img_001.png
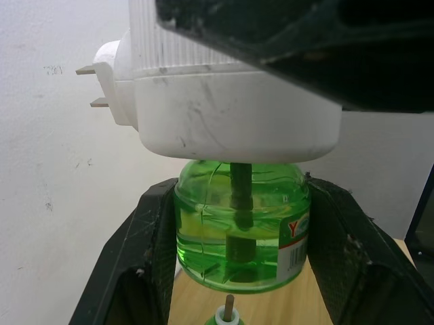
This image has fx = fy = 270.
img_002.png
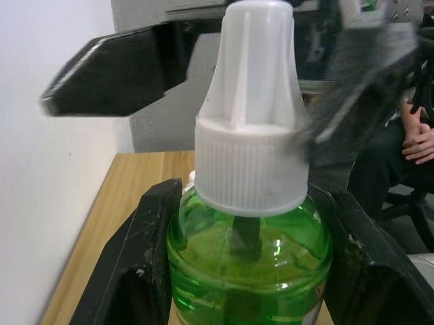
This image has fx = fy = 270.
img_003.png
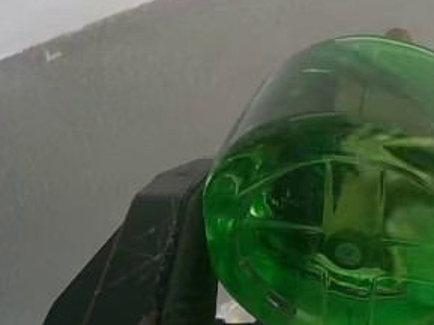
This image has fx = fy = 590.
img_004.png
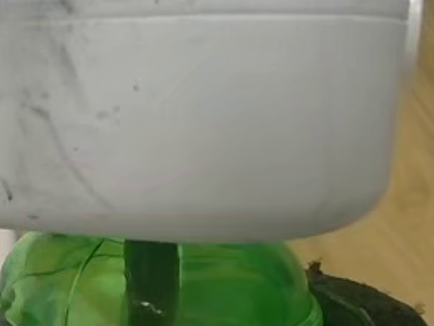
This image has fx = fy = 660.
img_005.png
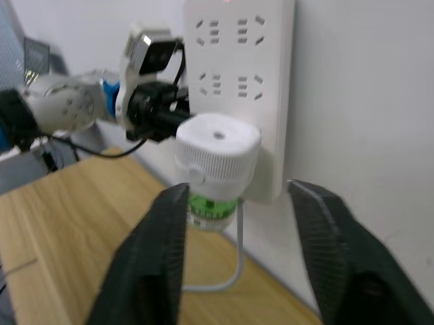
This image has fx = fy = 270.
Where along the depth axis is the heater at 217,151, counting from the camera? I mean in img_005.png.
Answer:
~18.3 cm
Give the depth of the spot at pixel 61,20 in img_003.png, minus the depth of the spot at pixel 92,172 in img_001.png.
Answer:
38.2 cm
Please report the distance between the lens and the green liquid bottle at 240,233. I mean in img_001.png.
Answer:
~7.1 cm
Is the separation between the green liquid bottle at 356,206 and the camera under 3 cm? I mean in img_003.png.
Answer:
no
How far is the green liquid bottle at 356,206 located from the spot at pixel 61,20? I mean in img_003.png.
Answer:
~55.3 cm
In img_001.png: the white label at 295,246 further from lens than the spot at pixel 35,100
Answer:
no
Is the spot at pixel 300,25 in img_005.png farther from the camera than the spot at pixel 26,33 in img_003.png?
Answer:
no
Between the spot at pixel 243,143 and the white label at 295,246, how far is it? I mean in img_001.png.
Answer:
~3.7 cm
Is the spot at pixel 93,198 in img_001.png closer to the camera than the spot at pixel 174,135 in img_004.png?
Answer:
no
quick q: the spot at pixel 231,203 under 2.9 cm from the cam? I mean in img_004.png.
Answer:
no
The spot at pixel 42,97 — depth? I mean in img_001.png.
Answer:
~16.4 cm
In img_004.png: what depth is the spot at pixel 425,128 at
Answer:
~24.6 cm
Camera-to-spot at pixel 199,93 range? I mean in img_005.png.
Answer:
~24.3 cm
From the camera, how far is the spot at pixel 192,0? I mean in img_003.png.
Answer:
~62.4 cm
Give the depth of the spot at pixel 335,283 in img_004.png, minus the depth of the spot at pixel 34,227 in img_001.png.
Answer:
-7.9 cm
